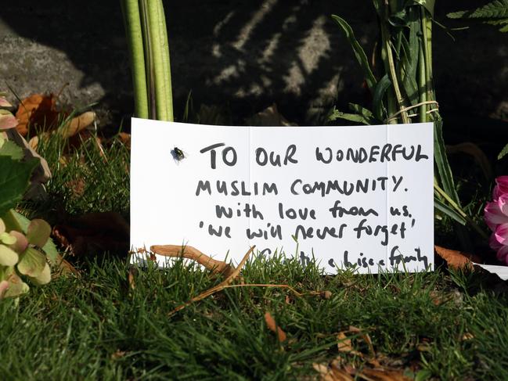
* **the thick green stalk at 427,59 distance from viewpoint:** 27 in
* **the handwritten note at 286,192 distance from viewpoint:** 27 in
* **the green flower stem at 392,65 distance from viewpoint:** 27 in
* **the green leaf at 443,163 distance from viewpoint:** 28 in
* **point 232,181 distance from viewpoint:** 26 in
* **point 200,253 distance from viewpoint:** 26 in
